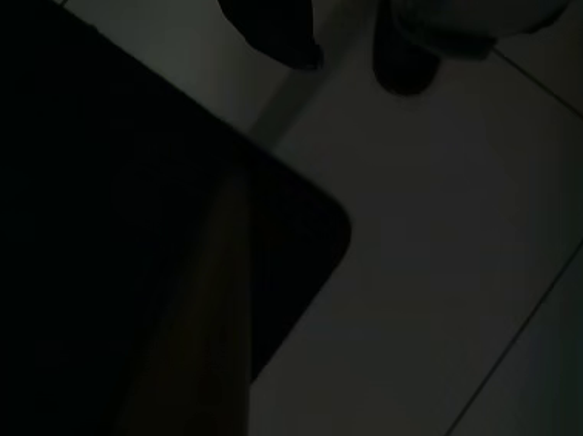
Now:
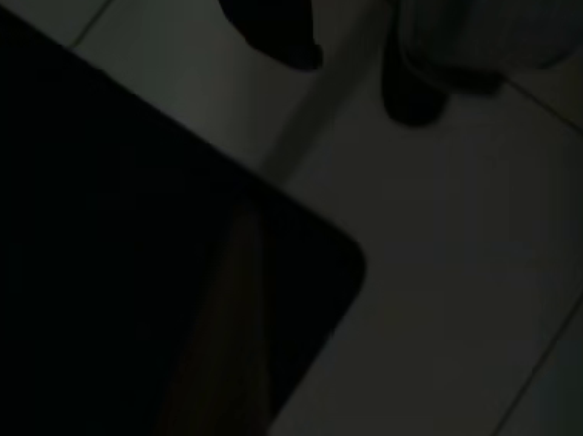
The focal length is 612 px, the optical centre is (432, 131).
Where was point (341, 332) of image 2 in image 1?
[326, 294]
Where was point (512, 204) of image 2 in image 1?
[499, 174]
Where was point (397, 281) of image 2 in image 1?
[382, 246]
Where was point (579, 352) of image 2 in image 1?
[559, 322]
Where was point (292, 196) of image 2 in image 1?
[280, 159]
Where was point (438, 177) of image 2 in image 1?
[427, 146]
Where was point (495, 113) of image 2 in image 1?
[486, 84]
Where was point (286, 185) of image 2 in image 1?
[275, 148]
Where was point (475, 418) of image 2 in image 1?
[455, 383]
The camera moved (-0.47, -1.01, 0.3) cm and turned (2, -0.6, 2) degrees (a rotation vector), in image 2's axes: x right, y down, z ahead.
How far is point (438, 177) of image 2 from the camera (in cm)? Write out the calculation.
Match in image 1: (427, 146)
Lens distortion: small
Corrected for the turn = (427, 146) rotated by (-2, 0.6, -2) degrees = (434, 167)
Shift in y = 167 − 177 = -10 px
Pixels from centre = 167 − 131 = 36 px
Depth = (focal length × move down − pixels from centre × move ahead) / shift = (612 × (-1.01) − 36 × 0.3) / (-10) = (-618.12 − 10.8) / (-10) = -628.92 / (-10) = 62.9 cm
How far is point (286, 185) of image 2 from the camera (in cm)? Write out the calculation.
Match in image 1: (275, 148)
Lens distortion: small
Corrected for the turn = (275, 148) rotated by (-2, 0.6, -2) degrees = (283, 175)
Shift in y = 175 − 185 = -10 px
Pixels from centre = 175 − 131 = 44 px
Depth = (focal length × move down − pixels from centre × move ahead) / shift = (612 × (-1.01) − 44 × 0.3) / (-10) = (-618.12 − 13.2) / (-10) = -631.32 / (-10) = 63.1 cm
